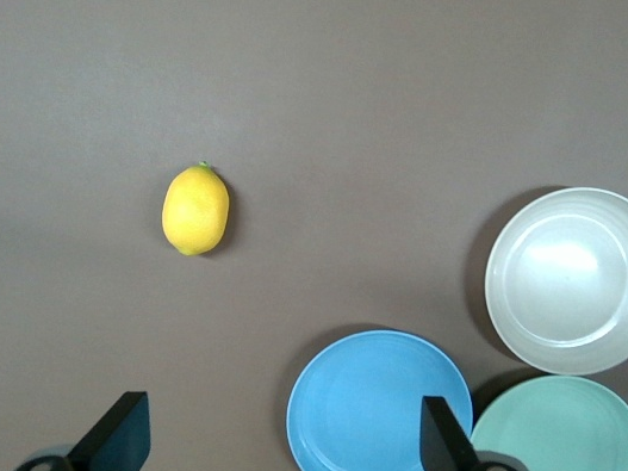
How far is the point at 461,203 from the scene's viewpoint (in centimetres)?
49.4

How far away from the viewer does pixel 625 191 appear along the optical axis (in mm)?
495

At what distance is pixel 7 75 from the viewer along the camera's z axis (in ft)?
1.572

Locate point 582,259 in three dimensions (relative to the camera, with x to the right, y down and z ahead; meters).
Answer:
(0.287, 0.026, 0.490)

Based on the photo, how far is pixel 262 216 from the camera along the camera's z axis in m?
0.493

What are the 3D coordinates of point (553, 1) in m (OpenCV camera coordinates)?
(0.249, -0.243, 0.480)

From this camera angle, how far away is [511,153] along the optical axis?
49.1cm

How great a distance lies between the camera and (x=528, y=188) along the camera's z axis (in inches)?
19.43

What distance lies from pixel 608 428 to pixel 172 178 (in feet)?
1.800

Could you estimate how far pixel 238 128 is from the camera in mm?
486

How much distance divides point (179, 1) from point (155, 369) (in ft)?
1.278

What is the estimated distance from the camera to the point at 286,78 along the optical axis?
0.483 m

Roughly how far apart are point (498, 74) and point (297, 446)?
450mm

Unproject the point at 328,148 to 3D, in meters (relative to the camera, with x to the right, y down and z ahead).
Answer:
(0.015, -0.091, 0.489)

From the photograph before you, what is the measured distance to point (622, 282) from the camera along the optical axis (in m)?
0.490

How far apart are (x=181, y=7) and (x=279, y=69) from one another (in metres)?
0.118

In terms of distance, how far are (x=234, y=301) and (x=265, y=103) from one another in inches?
8.37

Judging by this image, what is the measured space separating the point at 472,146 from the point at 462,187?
0.045 metres
